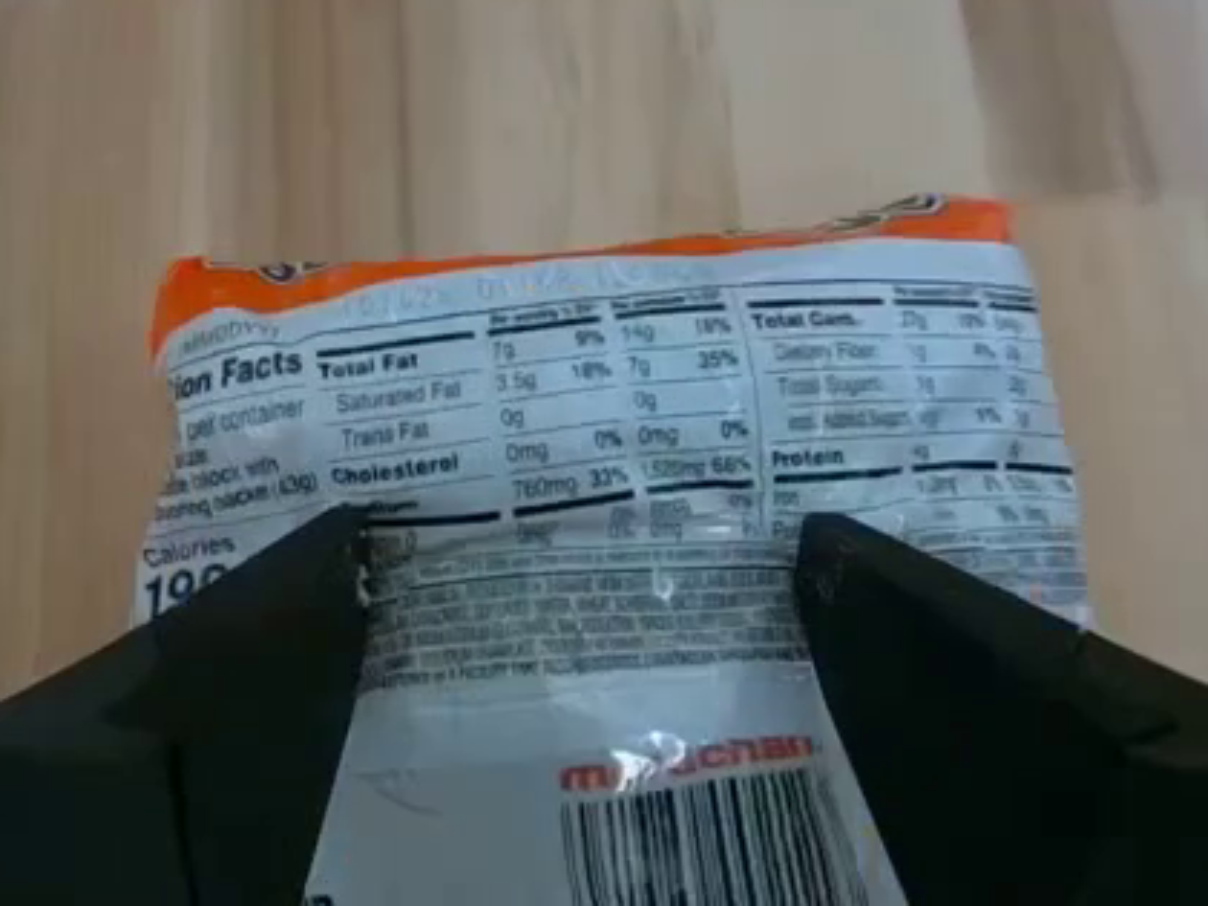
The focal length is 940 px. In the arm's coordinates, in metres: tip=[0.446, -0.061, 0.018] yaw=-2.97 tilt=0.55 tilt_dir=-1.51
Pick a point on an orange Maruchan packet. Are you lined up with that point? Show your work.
Orange Maruchan packet: pixel (608, 447)
Spot straight below the gripper: (595, 555)
Gap right in the image ≈ 0.001 m
Gap up in the image ≈ 0.011 m
Image right, in the arm's axes = (cos(yaw), sin(yaw)) = (cos(-2.97), sin(-2.97)) = (-0.985, -0.171)
Image up, in the arm's axes = (-sin(yaw), cos(yaw)) = (0.171, -0.985)
Move = gap right × image right + gap up × image up = 0.001 × (-0.985, -0.171) + 0.011 × (0.171, -0.985) = (0.001, -0.011) m
New position = tip + move = (0.446, -0.061) + (0.001, -0.011) = (0.447, -0.072) m
Length of the move = √(0.001² + (-0.011)²) = 0.011 m
Lined up (within 0.02 m)? 0.011 < 0.02, so yes
